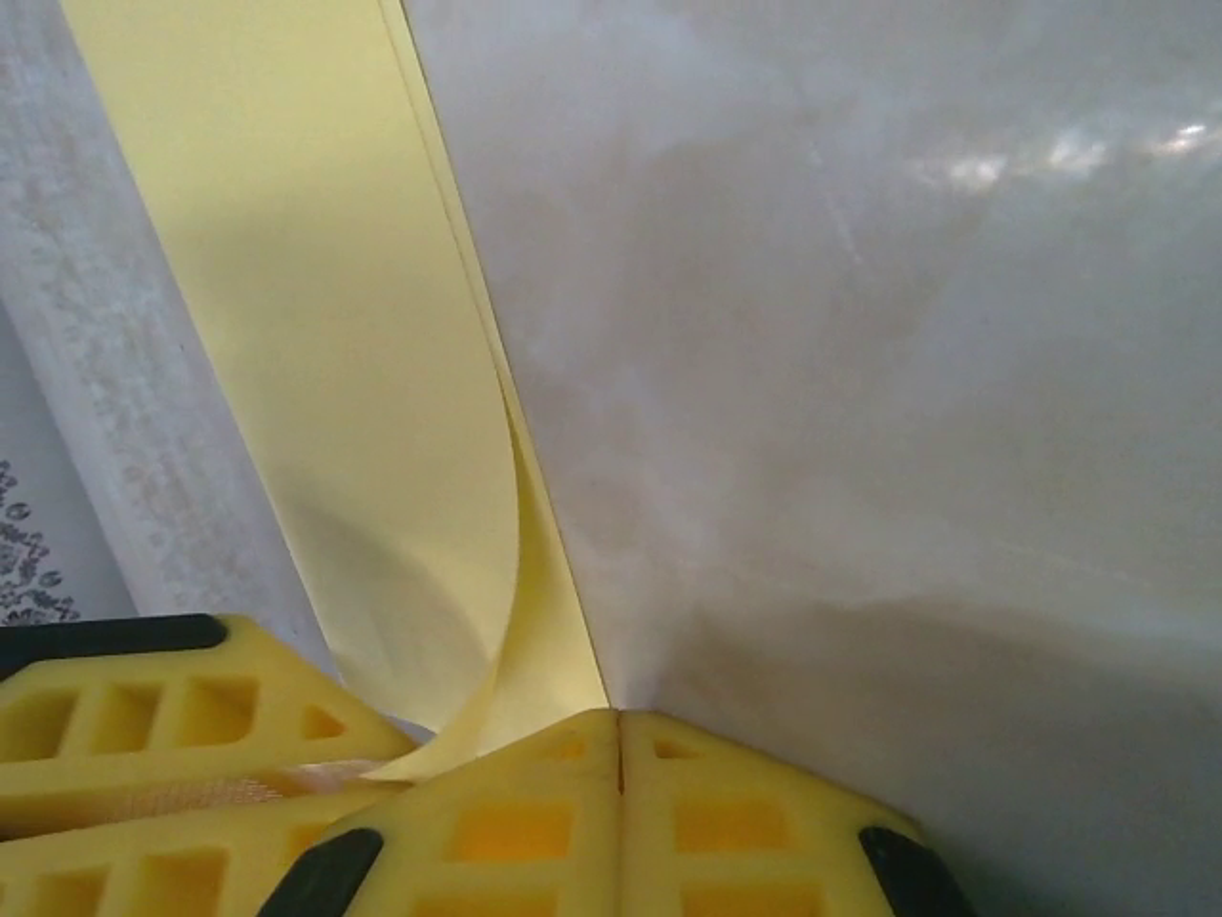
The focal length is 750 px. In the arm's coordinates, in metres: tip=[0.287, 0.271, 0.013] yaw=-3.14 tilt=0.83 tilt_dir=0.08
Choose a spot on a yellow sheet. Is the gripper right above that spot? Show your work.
Yellow sheet: at (273, 123)
Spot straight below the gripper: (633, 738)
Error right in the image ≈ -0.071 m
Error up in the image ≈ 0.068 m
Image right, in the arm's axes = (cos(yaw), sin(yaw)) = (cos(-3.14), sin(-3.14)) = (-1.000, -0.002)
Image up, in the arm's axes = (-sin(yaw), cos(yaw)) = (0.002, -1.000)
Move = error right · image right + error up · image up = -0.071 · (-1.000, -0.002) + 0.068 · (0.002, -1.000) = (0.071, -0.068) m
New position = tip + move = (0.287, 0.271) + (0.071, -0.068) = (0.358, 0.203) m
Distance to move = √(0.071² + (-0.068)²) = 0.098 m
Lined up (within 0.02 m)? 0.098 ≥ 0.02, so no
